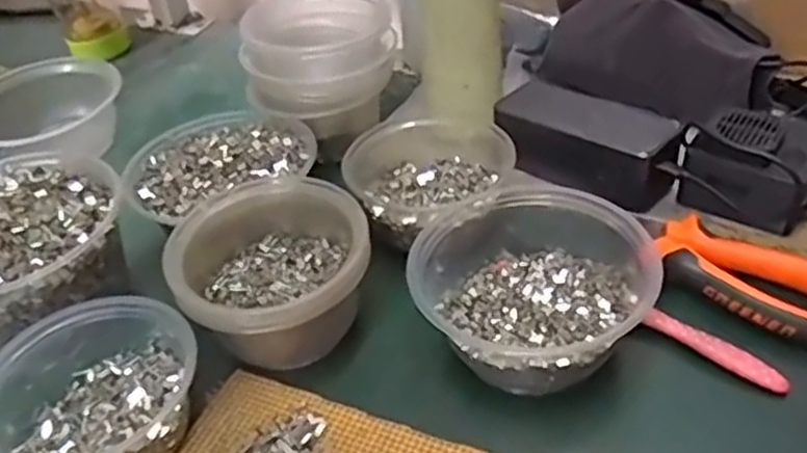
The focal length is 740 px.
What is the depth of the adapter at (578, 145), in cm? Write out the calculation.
Edge pixels: (495, 115), (674, 178)
Real size ≈ 14.1 cm
Apparent size = √((674 − 495)² + (178 − 115)²) = 190 px
Distance = focal length × real size ÷ apparent size = 740 × 14.1 ÷ 190 = 54.9 cm
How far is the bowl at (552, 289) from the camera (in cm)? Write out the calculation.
Edge pixels: (444, 212), (600, 368)
Real size ≈ 13.1 cm
Apparent size = √((600 − 444)² + (368 − 212)²) = 221 px
Distance = focal length × real size ÷ apparent size = 740 × 13.1 ÷ 221 = 43.9 cm
